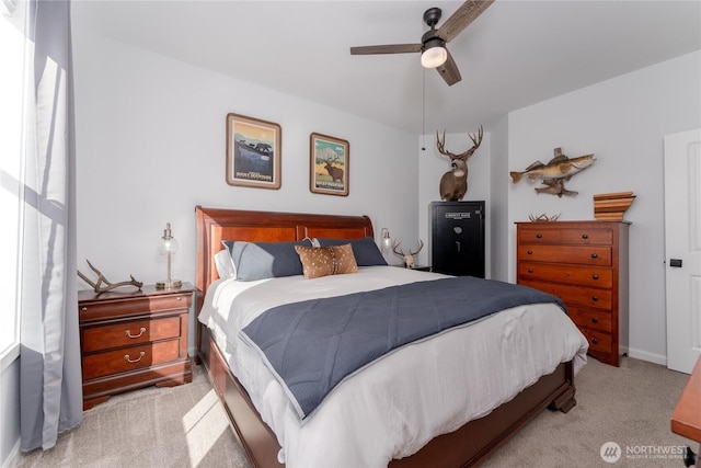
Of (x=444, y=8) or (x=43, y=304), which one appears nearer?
(x=43, y=304)

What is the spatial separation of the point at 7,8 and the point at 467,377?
288cm

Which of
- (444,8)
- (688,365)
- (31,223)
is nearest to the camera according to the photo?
(31,223)

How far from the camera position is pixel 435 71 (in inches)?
114

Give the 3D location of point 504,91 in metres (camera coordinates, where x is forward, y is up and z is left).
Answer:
(3.31, 1.61, -1.74)

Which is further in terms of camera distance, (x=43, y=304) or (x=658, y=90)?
(x=658, y=90)

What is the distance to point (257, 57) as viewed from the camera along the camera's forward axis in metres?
2.69

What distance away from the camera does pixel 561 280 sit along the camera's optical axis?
3.01 meters

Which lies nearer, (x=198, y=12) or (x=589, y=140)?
(x=198, y=12)

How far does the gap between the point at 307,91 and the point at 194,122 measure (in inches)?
49.4

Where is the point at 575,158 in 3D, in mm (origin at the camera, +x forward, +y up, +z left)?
(3264, 843, -2511)

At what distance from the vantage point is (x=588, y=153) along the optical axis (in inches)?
127

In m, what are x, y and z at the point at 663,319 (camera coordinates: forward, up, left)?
(2.77, -0.81, -2.96)

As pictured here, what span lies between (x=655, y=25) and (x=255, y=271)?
370 centimetres

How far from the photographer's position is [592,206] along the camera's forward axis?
322 cm

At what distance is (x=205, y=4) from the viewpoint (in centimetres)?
208

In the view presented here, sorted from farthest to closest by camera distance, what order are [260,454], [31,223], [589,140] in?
[589,140] → [31,223] → [260,454]

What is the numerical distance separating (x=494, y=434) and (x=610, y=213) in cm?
270

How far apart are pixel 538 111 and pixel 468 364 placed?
11.9 ft

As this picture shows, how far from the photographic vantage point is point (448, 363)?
1211 millimetres

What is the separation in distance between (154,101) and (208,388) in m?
2.49

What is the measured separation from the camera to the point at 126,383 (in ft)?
6.82

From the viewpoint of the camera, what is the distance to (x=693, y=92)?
2.62 m
